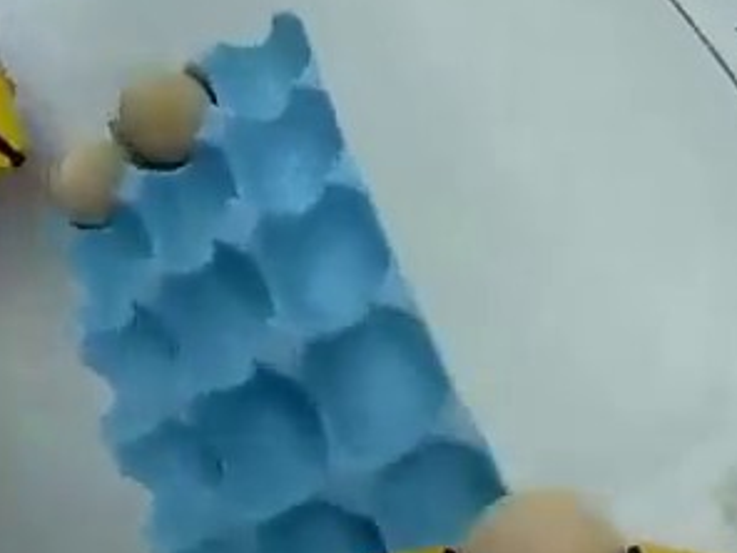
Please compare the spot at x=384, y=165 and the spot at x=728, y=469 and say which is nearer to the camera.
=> spot at x=728, y=469
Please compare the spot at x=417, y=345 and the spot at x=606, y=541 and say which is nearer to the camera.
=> spot at x=606, y=541
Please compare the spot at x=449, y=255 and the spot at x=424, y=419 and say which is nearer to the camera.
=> spot at x=424, y=419
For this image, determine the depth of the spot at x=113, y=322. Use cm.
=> 21.6
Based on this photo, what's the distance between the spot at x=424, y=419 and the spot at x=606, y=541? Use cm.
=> 8.8
